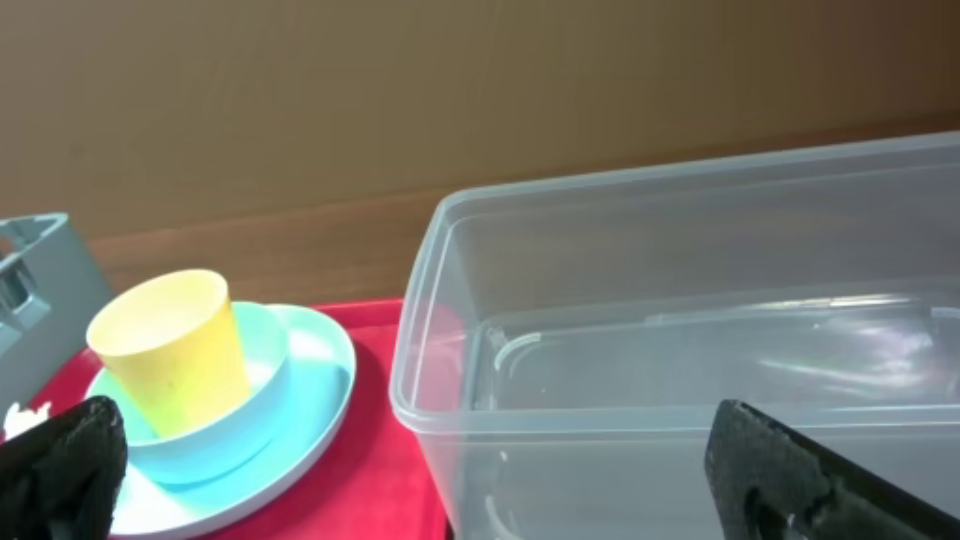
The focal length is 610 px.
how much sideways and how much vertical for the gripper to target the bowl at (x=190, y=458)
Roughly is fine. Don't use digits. Left: one hundred fourteen millimetres and down: one hundred sixty-nine millimetres
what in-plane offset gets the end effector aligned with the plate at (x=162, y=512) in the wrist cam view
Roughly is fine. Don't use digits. Left: one hundred twenty-nine millimetres and down: one hundred ninety-seven millimetres
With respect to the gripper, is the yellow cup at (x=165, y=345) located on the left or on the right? Left
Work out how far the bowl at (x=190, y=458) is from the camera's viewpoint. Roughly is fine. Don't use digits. Three hundred one millimetres
